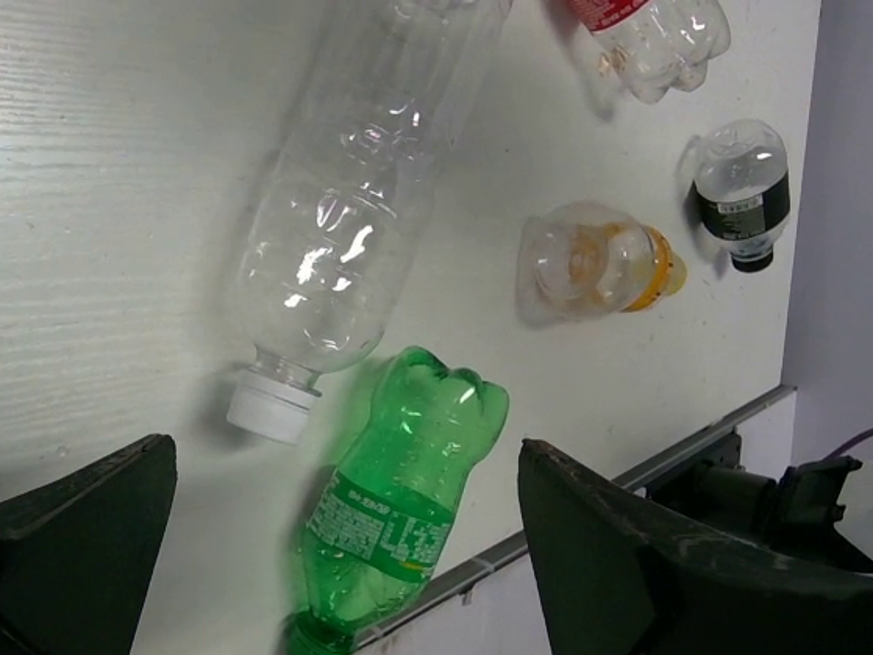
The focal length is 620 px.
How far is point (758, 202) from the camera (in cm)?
46.3
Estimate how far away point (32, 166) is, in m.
0.199
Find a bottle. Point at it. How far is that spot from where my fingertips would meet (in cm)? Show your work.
Where the fingertips would meet: at (343, 450), depth ≈ 14.9 cm
Bottle: at (375, 532), depth ≈ 26.3 cm
Forward = object depth − fingertip depth = 26.3 − 14.9 = 11.4 cm
Right of the fingertips ≈ 0.9 cm
Down from the fingertips ≈ 4.8 cm
Total distance = √(forward² + right² + down²) = √(11.4² + 0.9² + 4.8²) = 12.4 cm
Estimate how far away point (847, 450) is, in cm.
73.0
